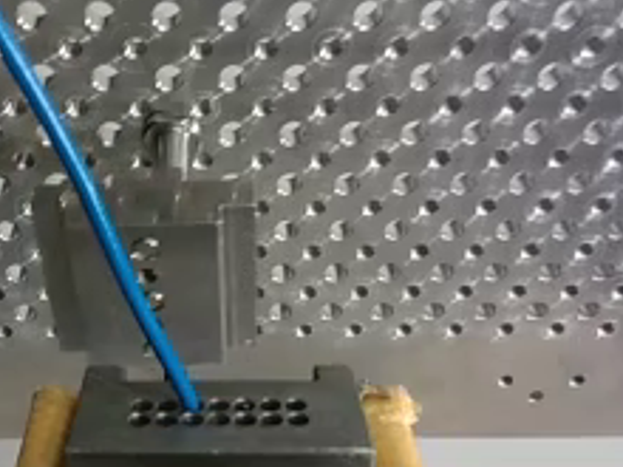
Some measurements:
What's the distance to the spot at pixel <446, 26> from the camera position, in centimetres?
26.7 cm
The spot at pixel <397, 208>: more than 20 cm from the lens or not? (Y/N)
Y
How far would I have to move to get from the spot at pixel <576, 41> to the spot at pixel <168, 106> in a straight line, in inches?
5.0 in
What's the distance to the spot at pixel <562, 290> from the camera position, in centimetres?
33.8 cm
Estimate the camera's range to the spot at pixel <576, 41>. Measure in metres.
0.275 m
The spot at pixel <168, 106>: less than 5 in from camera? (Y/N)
N
